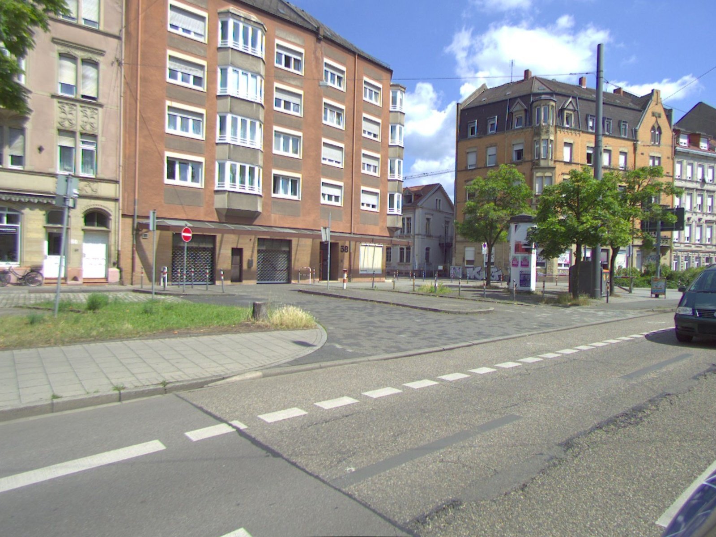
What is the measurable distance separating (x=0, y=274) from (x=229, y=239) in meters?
10.8

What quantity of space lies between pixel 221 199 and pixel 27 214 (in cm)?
915

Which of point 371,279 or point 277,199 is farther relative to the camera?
point 371,279

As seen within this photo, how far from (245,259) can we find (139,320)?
57.3 ft

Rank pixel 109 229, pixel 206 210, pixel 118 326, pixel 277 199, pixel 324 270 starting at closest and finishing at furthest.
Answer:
pixel 118 326 < pixel 109 229 < pixel 206 210 < pixel 277 199 < pixel 324 270

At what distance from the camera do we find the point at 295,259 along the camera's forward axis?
2949 centimetres

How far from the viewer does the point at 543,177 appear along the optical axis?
142ft

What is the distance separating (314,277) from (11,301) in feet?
56.3

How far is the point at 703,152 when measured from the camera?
50.4 m

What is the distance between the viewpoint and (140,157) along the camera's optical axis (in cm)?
2339

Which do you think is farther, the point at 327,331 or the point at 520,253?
the point at 520,253

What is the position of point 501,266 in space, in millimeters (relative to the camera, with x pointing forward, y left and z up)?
(46166, -15001, 161)

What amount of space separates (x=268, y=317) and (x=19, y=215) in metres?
17.4

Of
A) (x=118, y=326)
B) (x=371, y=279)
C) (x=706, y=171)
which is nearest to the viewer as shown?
(x=118, y=326)

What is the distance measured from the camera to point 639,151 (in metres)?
47.2

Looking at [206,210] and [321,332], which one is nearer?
[321,332]

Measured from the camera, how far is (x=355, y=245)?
3333 centimetres

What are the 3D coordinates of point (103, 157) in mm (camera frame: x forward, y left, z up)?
(22360, 12833, 5377)

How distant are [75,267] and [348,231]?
56.4ft

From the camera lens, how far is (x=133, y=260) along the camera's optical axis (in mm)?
23266

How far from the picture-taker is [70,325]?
892cm

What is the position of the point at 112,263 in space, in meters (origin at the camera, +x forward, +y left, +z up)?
(22.70, 12.54, 0.25)

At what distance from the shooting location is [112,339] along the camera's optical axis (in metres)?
7.73
